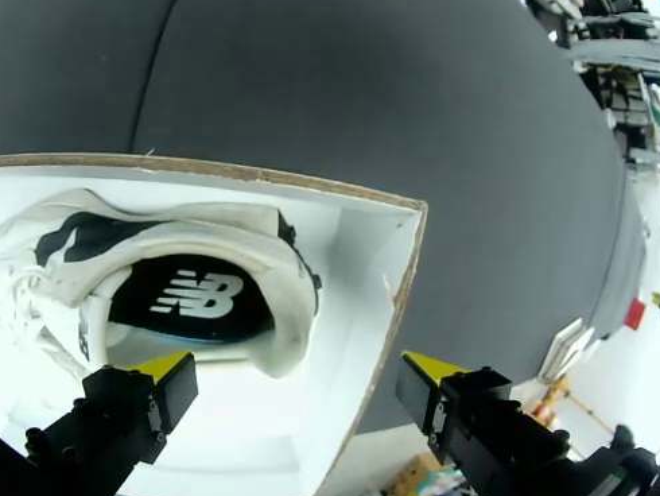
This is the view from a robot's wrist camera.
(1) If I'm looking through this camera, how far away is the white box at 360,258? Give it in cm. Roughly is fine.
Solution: 19 cm
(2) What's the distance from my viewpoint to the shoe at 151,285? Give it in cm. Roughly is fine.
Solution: 15 cm
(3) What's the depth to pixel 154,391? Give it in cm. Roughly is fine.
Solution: 6 cm
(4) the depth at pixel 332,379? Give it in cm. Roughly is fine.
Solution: 21 cm
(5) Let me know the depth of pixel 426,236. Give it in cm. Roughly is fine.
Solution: 27 cm
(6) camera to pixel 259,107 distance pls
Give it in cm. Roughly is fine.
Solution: 19 cm
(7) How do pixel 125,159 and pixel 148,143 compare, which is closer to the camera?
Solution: Pixel 125,159
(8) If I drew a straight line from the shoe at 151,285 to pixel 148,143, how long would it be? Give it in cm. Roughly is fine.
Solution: 10 cm
